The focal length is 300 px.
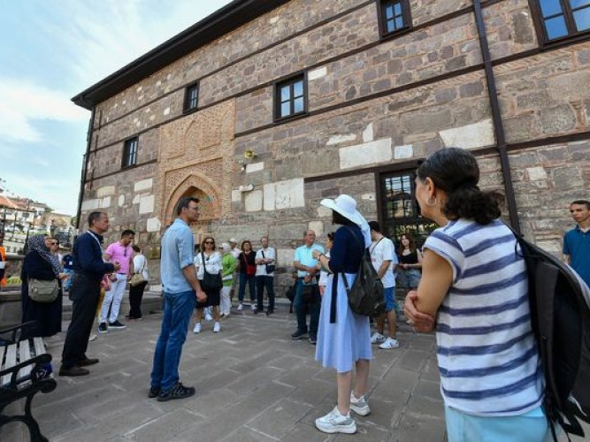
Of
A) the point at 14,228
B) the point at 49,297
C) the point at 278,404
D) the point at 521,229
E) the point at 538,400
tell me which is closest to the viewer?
the point at 538,400

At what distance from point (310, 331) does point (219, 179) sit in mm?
5517

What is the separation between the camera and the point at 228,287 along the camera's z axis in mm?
5982

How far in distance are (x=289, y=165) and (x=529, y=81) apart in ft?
15.4

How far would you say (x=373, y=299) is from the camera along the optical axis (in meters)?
2.13

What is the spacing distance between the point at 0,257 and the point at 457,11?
899 centimetres

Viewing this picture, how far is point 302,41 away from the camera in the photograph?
7603 mm

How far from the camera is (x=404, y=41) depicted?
6295 mm

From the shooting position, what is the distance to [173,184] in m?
9.29

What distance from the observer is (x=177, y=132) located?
31.2 ft

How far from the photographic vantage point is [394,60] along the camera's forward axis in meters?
6.34

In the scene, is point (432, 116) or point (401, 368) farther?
point (432, 116)

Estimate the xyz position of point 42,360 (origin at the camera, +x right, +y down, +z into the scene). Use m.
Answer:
(-1.68, 0.92, 1.90)

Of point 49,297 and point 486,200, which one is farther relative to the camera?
point 49,297

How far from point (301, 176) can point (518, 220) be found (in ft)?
13.8

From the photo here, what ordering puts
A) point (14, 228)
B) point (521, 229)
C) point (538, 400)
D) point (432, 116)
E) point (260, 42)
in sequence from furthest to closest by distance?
point (14, 228) > point (260, 42) > point (432, 116) > point (521, 229) > point (538, 400)

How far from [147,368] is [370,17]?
7.89m

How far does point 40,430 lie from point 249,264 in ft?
15.9

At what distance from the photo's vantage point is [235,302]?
24.9 ft

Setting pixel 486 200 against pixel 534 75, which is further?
pixel 534 75

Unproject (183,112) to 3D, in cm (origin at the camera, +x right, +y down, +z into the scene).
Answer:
(-366, -354, 955)

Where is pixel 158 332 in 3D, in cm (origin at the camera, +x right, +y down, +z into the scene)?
(-225, 185, 480)

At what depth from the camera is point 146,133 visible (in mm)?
10392
